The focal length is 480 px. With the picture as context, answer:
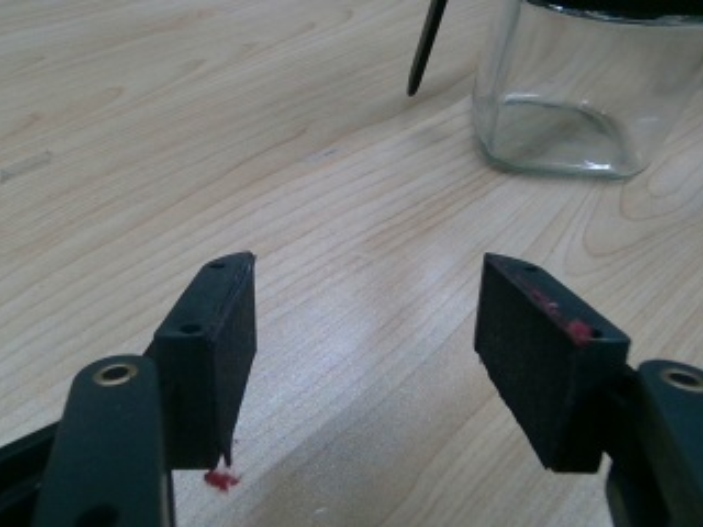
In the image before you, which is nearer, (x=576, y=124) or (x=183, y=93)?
(x=576, y=124)

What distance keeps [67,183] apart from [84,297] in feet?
0.214

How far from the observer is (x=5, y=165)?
0.194 meters

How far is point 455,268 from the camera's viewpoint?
17.0 cm

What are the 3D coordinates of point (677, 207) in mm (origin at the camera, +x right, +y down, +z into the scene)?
(132, -23, 200)

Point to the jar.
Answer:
[592, 93]

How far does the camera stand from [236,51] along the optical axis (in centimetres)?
27.6

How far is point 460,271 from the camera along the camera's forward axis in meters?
0.169

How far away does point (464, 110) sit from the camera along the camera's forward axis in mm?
243

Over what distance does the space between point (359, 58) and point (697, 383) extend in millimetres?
254

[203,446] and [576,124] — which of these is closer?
[203,446]

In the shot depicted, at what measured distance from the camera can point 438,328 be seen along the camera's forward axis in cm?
15.2

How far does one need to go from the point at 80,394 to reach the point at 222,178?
14.6 centimetres

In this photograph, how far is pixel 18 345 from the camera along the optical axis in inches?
5.41

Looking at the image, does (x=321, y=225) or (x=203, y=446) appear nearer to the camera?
(x=203, y=446)

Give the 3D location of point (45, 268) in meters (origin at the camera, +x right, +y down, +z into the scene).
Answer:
(-0.106, 0.002, 0.158)

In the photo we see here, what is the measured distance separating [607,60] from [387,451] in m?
0.155

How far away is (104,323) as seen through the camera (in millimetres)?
145
